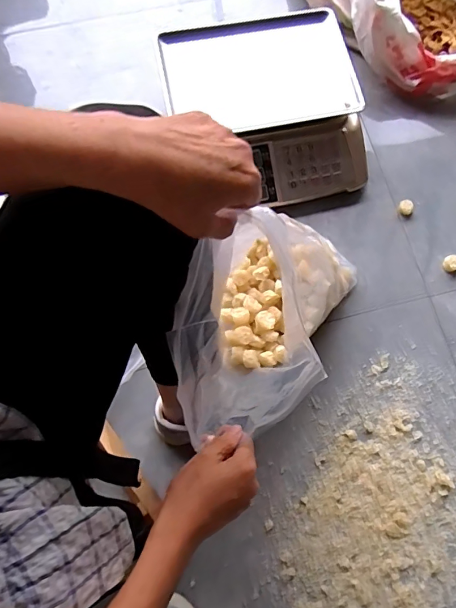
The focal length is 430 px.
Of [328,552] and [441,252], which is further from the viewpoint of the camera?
[441,252]

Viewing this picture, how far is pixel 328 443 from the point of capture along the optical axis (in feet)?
2.136

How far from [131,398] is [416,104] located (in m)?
0.767

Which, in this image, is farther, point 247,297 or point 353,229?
point 353,229

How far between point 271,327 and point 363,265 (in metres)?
0.247

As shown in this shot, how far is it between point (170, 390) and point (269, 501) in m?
0.235

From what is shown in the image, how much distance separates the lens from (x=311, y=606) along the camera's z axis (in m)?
0.576

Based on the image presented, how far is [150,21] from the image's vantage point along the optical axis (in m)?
0.967

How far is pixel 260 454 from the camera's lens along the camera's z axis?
2.144 feet

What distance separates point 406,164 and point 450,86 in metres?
0.171

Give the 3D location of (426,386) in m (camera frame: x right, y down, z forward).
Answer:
(0.332, 0.139, 0.659)

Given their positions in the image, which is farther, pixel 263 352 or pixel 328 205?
pixel 328 205

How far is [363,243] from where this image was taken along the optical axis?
767 mm

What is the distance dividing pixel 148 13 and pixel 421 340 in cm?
86.5

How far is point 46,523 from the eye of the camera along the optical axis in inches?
12.64

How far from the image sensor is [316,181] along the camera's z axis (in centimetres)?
76.8

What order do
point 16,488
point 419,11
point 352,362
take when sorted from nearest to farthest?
point 16,488
point 352,362
point 419,11

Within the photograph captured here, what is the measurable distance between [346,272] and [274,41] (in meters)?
0.448

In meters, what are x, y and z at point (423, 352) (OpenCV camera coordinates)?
(0.335, 0.084, 0.679)

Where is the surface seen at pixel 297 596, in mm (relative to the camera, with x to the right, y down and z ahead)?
(103, 430, 585)

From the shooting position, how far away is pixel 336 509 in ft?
2.009

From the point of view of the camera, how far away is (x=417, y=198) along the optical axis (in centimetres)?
76.8

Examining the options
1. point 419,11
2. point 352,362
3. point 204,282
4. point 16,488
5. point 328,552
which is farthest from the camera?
point 419,11
